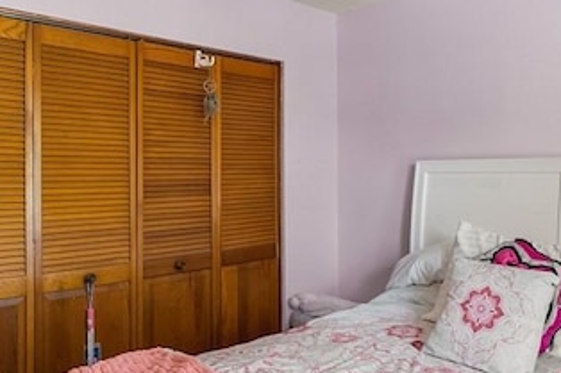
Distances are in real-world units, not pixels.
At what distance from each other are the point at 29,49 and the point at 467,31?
2.14 meters

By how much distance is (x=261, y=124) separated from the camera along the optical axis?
335cm

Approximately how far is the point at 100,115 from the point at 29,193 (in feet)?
1.57

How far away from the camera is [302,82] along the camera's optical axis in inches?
138

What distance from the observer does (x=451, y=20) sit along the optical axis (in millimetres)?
2962

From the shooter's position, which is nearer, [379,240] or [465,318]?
[465,318]

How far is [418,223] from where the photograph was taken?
303cm

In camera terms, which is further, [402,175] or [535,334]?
[402,175]

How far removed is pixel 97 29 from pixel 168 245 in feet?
3.67

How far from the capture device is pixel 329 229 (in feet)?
12.1

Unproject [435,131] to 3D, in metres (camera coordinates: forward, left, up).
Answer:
(3.05, -0.88, 0.32)

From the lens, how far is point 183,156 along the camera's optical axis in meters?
3.02

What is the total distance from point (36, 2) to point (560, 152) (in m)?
2.45

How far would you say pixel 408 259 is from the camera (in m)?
2.75

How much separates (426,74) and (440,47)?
171 millimetres

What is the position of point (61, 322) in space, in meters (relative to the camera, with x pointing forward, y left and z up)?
(2.64, 0.96, -0.60)

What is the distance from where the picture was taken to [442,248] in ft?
8.44

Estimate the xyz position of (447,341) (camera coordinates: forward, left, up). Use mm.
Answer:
(1833, -568, -522)

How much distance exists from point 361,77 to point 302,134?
53cm

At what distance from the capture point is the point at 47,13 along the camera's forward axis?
252 cm

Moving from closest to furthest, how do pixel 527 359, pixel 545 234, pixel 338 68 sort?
pixel 527 359
pixel 545 234
pixel 338 68

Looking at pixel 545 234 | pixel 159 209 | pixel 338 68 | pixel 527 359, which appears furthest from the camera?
pixel 338 68

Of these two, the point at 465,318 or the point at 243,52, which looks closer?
the point at 465,318
